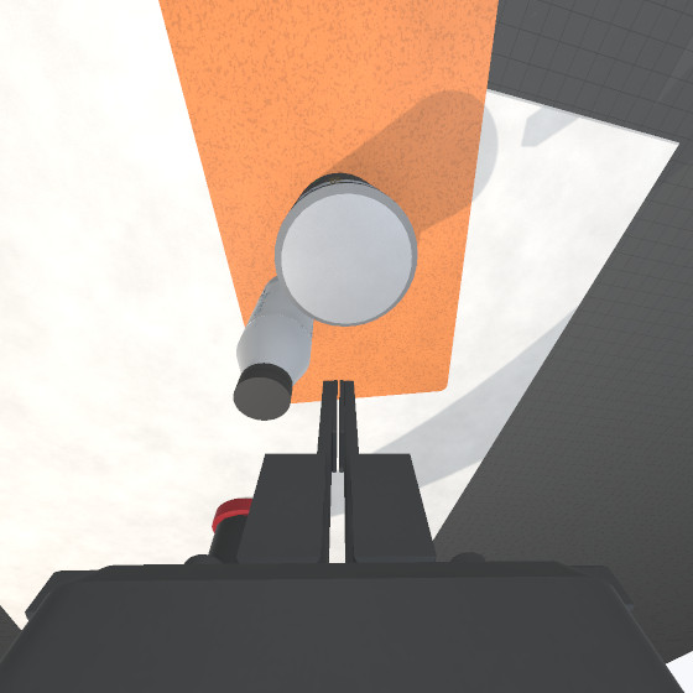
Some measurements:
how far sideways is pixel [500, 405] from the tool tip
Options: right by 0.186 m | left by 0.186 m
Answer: right by 0.186 m
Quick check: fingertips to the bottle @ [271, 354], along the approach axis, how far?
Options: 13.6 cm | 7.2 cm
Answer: 7.2 cm
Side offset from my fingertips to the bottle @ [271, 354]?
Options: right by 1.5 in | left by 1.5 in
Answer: left by 1.5 in
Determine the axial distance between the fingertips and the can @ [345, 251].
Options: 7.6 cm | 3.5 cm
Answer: 7.6 cm
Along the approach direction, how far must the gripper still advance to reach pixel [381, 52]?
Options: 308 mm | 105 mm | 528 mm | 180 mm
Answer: 180 mm
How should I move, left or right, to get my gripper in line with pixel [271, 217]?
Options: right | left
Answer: left
